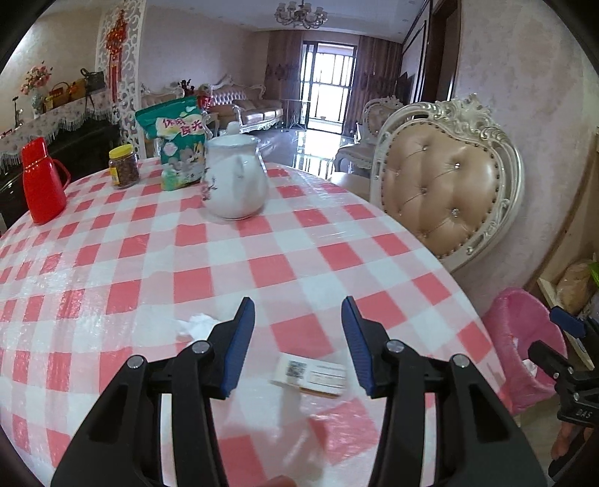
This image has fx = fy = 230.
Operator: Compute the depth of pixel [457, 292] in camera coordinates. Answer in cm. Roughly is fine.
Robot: The camera is 31 cm from pixel [457, 292].
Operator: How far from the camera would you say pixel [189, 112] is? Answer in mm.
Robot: Maybe 455 mm.
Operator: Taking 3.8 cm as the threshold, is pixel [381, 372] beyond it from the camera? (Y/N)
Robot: Y
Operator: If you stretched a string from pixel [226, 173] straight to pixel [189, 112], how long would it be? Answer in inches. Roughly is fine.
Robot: 11 in
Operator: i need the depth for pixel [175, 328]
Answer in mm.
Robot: It's roughly 227 mm from the lens.
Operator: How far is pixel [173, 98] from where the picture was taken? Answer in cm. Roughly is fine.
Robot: About 243 cm from the camera.
